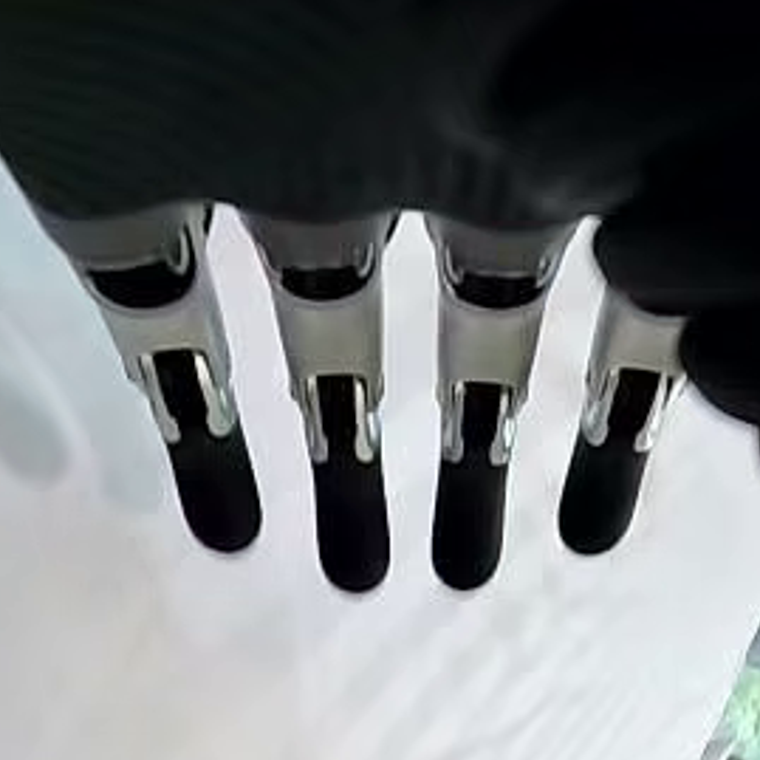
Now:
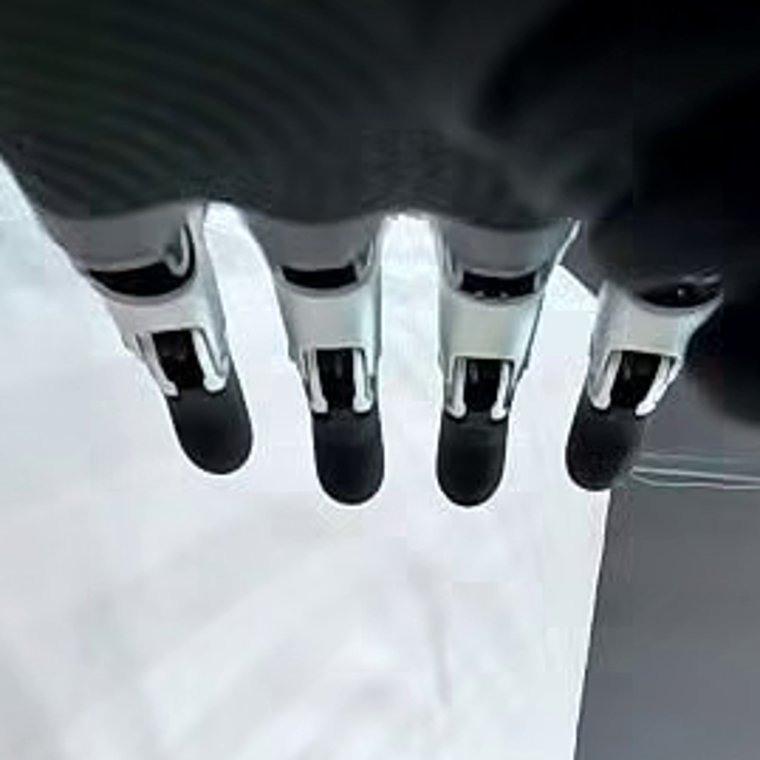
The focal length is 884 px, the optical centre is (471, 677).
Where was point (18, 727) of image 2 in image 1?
[143, 583]
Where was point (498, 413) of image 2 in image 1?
moved
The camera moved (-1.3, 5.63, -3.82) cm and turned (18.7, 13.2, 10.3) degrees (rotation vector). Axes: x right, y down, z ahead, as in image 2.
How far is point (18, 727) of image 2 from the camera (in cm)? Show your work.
In image 1: (143, 583)
Lens distortion: small
Corrected for the turn = (143, 583) rotated by (-18.7, -13.2, -10.3) degrees = (-117, 973)
Parallax in y = 973 − 727 = 246 px
Pixels from centre = 973 − 677 = 296 px
Depth = (focal length × move down − pixels from centre × move ahead) / parallax = (884 × 5.63 − 296 × (-3.82)) / 246 = (4976.92 − (-1130.72)) / 246 = 6107.64 / 246 = 24.8 cm
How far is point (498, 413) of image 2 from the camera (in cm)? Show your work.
In image 1: it moved, so can't triangulate
Estimated depth ≈ 15.9 cm
